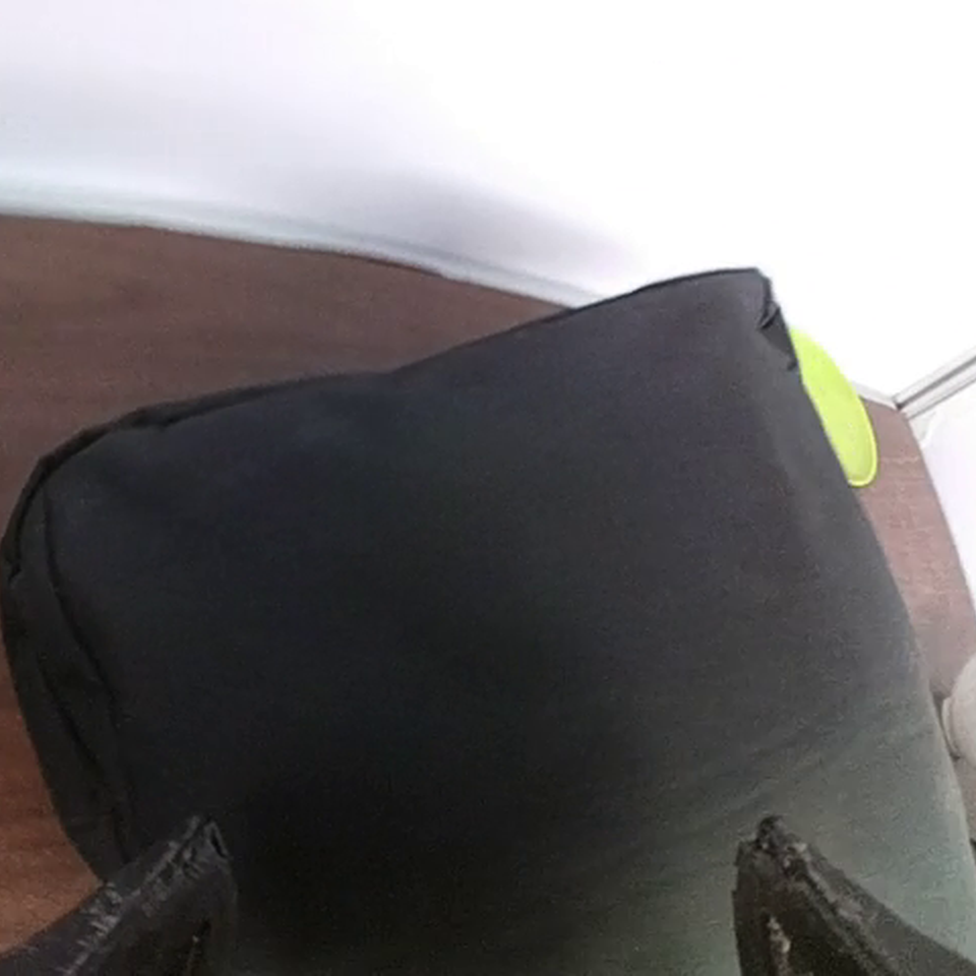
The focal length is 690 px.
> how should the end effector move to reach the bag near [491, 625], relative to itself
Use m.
0.001 meters right; 0.009 meters up; 0.052 meters forward.
